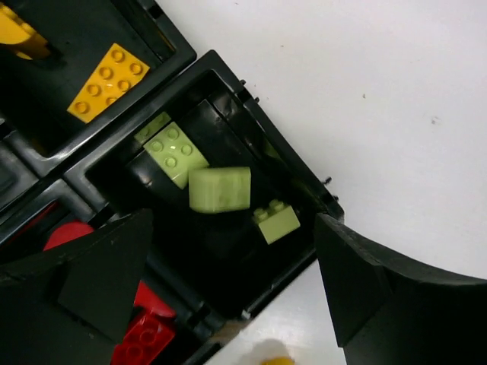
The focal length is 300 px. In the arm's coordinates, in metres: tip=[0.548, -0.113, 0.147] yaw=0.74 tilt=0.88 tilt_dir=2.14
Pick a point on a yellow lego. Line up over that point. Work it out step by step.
Yellow lego: pixel (119, 71)
Where the gripper would land: (212, 203)
Gap right in the image ≈ -0.073 m
Gap up in the image ≈ 0.103 m
Image right, in the arm's axes = (cos(yaw), sin(yaw)) = (cos(0.74), sin(0.74)) = (0.738, 0.674)
Image up, in the arm's axes = (-sin(yaw), cos(yaw)) = (-0.674, 0.738)
Move = gap right × image right + gap up × image up = -0.073 × (0.738, 0.674) + 0.103 × (-0.674, 0.738) = (-0.123, 0.027) m
New position = tip + move = (0.548, -0.113) + (-0.123, 0.027) = (0.425, -0.086) m
Distance to move = √((-0.123)² + 0.027²) = 0.126 m
Lined up already (within 0.02 m)? 0.126 ≥ 0.02, so no
